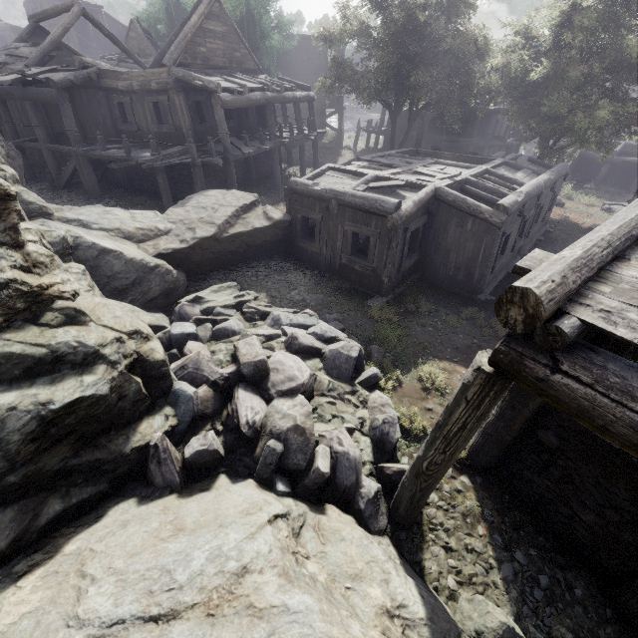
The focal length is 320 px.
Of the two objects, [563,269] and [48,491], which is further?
[48,491]

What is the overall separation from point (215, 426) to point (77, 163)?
674 inches

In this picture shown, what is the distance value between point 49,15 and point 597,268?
30.9 m

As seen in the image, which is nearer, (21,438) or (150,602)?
(150,602)

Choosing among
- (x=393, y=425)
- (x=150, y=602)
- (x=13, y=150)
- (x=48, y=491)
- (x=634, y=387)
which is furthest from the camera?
(x=13, y=150)

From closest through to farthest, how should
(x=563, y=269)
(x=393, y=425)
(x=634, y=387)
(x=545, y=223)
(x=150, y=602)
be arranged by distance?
(x=634, y=387) < (x=563, y=269) < (x=150, y=602) < (x=393, y=425) < (x=545, y=223)

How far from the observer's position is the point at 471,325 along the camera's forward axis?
998cm

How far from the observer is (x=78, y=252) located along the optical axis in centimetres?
749

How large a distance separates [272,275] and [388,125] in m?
28.6

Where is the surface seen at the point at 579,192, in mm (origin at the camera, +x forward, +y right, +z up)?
(25438, 20787, 10056)

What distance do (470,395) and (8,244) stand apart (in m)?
6.00

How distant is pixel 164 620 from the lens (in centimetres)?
307

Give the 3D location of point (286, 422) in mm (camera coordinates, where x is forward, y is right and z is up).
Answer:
(5133, -521, -1660)

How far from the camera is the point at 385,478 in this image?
5512mm

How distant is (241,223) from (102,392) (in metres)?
8.30

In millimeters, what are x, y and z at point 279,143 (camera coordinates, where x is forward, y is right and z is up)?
(18500, -2284, 10204)

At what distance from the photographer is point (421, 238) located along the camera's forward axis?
1120cm

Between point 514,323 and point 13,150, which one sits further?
point 13,150

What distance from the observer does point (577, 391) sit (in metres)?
2.50

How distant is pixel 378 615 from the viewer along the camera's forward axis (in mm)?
3504

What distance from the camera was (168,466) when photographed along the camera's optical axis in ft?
15.6

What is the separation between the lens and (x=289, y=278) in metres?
11.5

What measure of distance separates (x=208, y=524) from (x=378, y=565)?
217 centimetres
